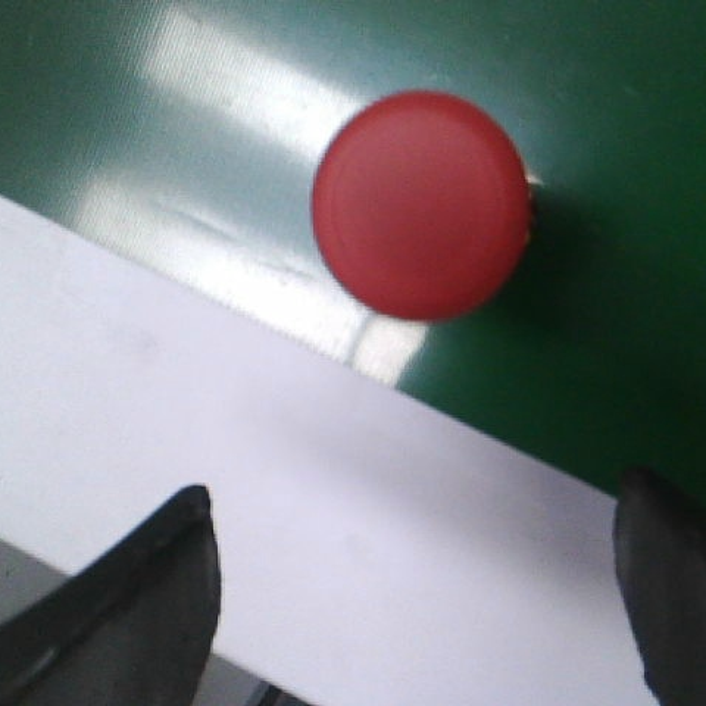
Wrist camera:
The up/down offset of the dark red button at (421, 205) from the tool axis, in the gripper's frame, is 5cm up.
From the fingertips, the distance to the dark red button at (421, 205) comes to 5cm.
